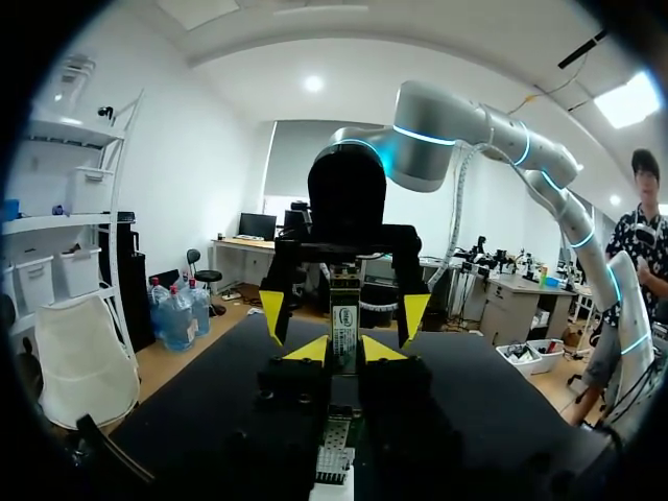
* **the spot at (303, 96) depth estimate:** 213 cm.
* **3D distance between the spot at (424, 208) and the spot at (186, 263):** 307 cm.
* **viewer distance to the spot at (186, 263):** 198 cm.
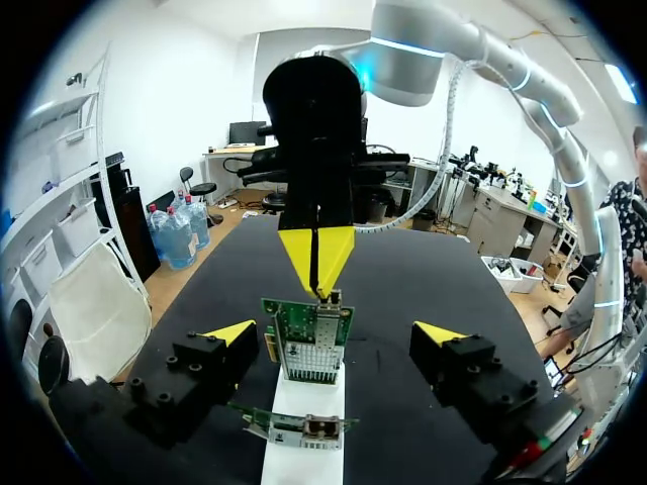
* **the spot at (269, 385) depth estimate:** 21 cm.
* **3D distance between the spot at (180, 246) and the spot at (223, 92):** 223 cm.
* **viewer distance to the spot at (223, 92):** 205 cm.
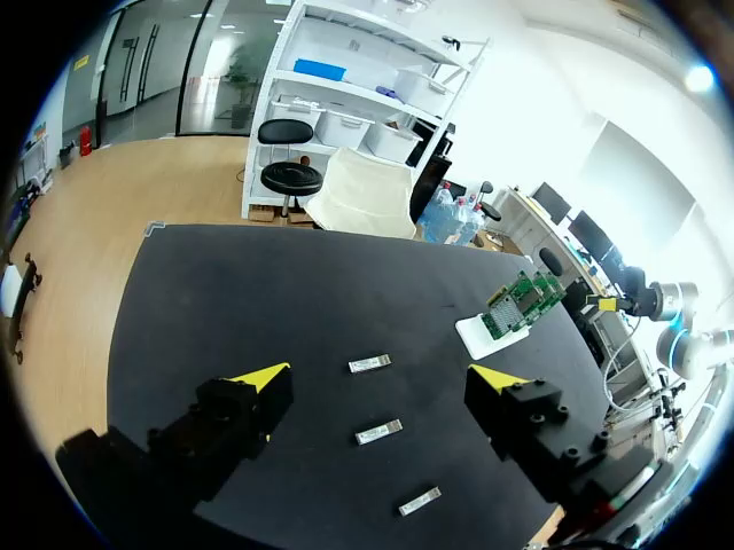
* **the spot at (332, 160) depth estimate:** 119 cm.
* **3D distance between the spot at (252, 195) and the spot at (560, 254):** 346 cm.
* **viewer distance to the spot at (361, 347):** 31 cm.
